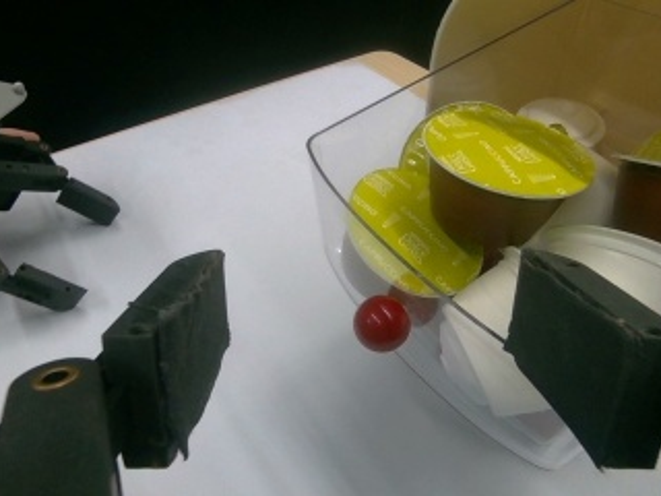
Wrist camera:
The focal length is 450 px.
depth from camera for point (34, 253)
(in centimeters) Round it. 32 centimeters
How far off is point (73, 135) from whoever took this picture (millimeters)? 466 millimeters
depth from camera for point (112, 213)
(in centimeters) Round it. 34 centimeters
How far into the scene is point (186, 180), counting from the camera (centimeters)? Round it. 38 centimeters
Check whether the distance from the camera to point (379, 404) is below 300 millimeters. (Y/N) Y
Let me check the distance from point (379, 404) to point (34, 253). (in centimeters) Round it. 27 centimeters
